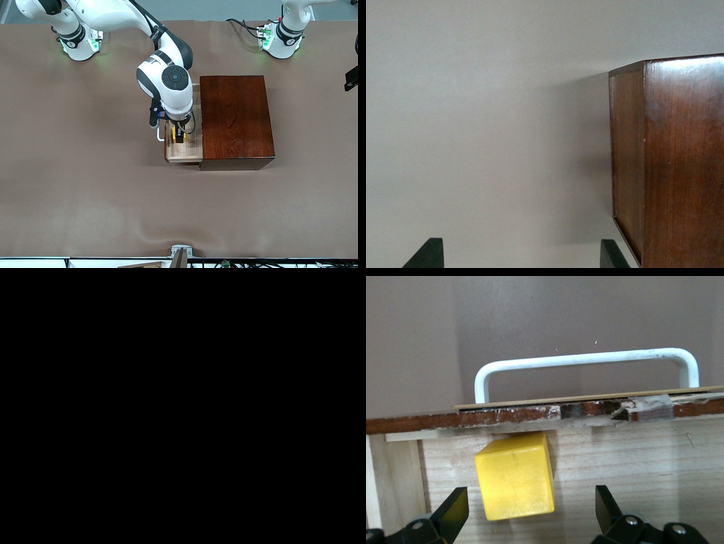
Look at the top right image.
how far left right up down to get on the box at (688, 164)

Translate 23 cm to the right and 2 cm up.

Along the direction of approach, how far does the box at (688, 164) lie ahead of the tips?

Still 24 cm.

